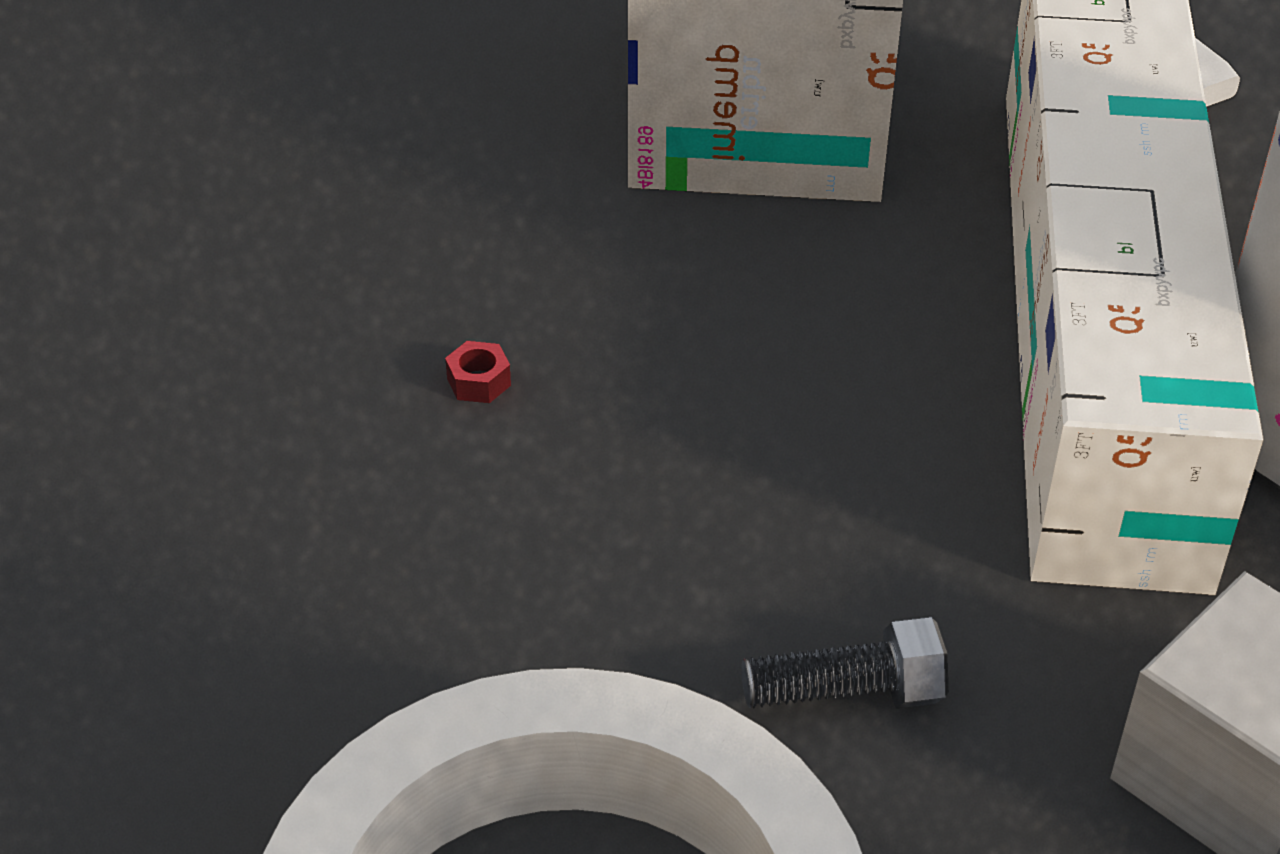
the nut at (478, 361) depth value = 0.46 metres
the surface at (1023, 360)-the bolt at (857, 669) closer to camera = the bolt at (857, 669)
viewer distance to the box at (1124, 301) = 0.41 metres
